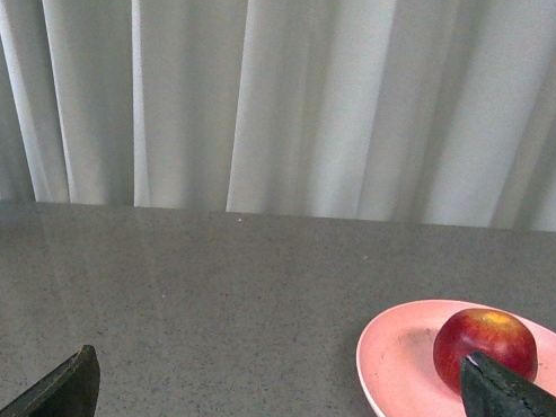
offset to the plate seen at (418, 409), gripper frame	15.1 centimetres right, 22.7 centimetres down, 19.6 centimetres forward
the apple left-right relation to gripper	right
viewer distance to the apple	36.8 centimetres
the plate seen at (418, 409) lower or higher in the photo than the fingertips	lower
